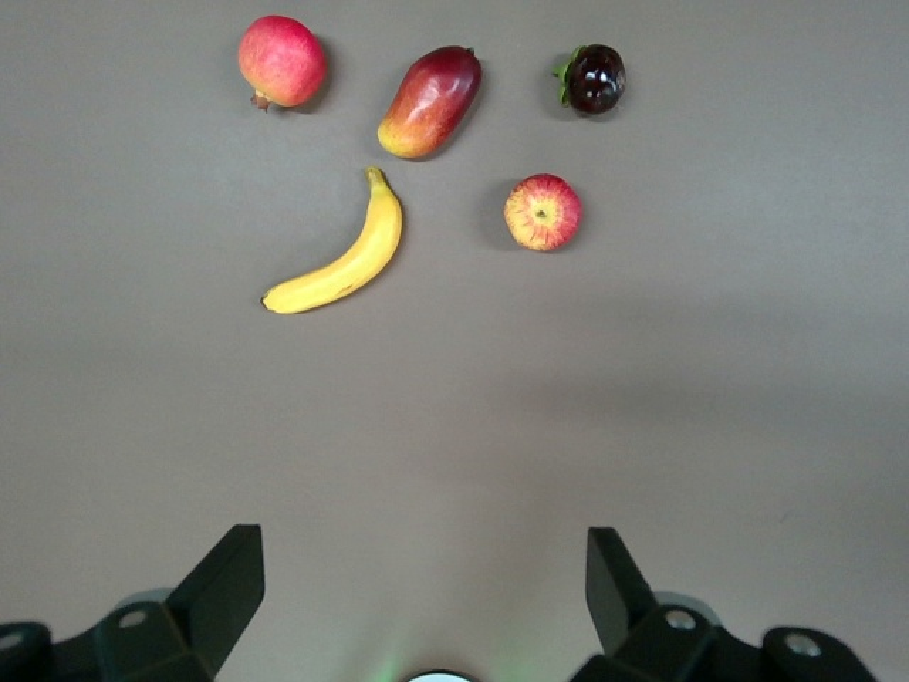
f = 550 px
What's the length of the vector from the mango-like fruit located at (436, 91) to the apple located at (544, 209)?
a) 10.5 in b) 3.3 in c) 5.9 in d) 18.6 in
c
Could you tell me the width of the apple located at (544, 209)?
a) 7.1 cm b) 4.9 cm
a
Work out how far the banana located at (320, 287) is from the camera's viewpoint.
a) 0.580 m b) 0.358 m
a
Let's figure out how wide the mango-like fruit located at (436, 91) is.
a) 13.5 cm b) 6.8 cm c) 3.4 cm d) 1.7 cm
b
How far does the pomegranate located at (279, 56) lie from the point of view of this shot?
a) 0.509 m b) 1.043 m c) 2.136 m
a
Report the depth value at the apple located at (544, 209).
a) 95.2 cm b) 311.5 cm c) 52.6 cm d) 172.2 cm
c
